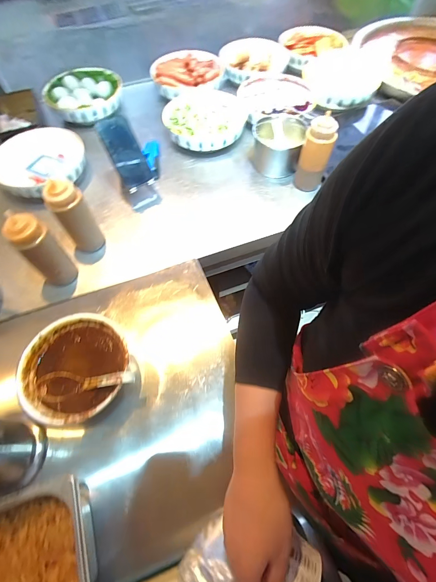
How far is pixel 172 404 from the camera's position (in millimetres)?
508

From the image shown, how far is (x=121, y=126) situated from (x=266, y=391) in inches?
24.64

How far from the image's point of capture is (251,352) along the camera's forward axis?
345mm

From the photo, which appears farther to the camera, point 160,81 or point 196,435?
point 160,81

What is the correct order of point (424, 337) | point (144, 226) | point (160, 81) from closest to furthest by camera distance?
1. point (424, 337)
2. point (144, 226)
3. point (160, 81)

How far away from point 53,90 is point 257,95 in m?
0.638

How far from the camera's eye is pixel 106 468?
449mm

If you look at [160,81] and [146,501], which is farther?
[160,81]

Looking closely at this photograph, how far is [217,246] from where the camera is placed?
766mm

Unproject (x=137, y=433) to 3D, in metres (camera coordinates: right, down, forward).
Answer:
(-0.134, 0.238, 0.483)

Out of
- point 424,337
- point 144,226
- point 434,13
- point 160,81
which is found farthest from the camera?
point 434,13

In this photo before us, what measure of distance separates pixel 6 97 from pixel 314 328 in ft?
3.793

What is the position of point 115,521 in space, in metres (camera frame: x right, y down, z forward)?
(-0.148, 0.332, 0.418)

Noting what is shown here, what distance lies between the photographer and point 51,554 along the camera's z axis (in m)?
0.377

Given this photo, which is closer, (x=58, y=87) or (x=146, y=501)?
(x=146, y=501)

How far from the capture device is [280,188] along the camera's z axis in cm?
76.4

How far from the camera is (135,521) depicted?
424 mm

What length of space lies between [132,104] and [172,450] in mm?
994

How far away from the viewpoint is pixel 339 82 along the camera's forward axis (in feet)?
3.648

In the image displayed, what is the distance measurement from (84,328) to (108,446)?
20.3cm

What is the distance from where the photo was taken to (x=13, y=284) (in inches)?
25.38

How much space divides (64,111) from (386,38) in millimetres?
1208

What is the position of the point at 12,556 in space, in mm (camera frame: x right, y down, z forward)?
(-260, 337, 368)
